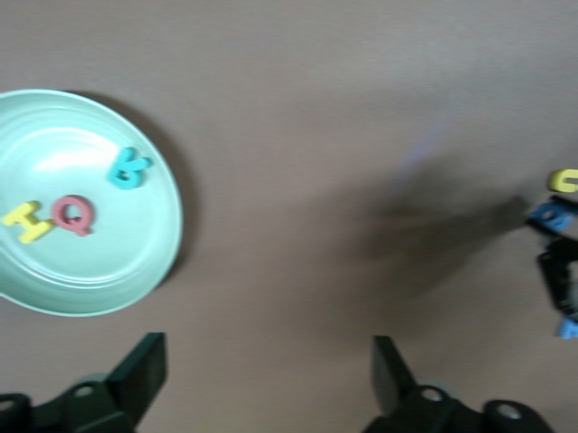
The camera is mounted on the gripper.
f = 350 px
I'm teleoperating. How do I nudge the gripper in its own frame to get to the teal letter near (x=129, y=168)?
13.0 centimetres to the left, 9.5 centimetres up and 14.5 centimetres forward in the hand's frame.
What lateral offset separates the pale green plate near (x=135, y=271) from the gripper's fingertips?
Approximately 13.8 centimetres to the left.
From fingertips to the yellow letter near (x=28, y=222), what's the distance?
I estimate 27.4 centimetres.
